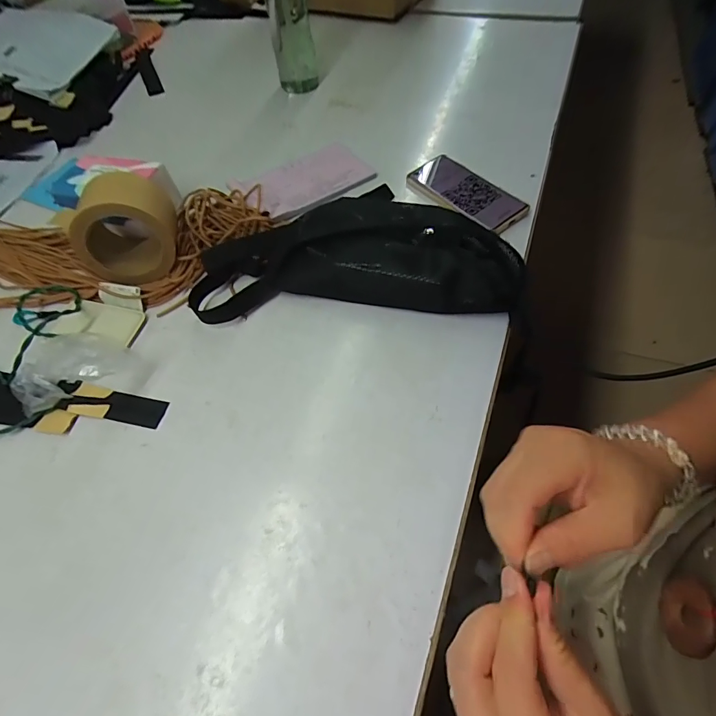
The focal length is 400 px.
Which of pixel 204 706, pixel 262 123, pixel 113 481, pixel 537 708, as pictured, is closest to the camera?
pixel 537 708

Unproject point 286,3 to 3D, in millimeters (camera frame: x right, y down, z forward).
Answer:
(-111, -550, 623)

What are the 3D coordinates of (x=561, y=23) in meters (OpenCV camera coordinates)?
(0.408, -0.669, 0.803)

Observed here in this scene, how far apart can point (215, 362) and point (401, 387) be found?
20.3 centimetres

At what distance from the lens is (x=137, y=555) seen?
34.1 cm

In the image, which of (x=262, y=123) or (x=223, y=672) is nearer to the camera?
(x=223, y=672)

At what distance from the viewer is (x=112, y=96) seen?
745 millimetres

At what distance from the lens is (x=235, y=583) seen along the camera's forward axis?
32.4 centimetres

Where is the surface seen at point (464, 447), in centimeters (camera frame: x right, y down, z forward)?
(9.9, 8.4, 37.5)

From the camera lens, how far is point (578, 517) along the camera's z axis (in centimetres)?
21.8

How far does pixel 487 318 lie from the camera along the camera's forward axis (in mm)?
439

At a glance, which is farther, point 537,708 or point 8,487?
point 8,487

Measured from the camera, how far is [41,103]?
68.7 centimetres

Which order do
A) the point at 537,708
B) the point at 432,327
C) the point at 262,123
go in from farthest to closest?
the point at 262,123, the point at 432,327, the point at 537,708

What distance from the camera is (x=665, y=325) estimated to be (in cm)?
183.5

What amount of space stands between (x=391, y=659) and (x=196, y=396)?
0.965ft

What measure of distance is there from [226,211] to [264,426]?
11.60 inches

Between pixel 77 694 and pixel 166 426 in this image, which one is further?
pixel 166 426

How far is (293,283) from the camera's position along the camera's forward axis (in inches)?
18.24

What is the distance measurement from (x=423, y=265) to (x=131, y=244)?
1.248 ft

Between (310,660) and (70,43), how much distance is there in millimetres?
1026

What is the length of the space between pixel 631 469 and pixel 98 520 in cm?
41.5

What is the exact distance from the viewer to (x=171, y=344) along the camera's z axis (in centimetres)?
45.2
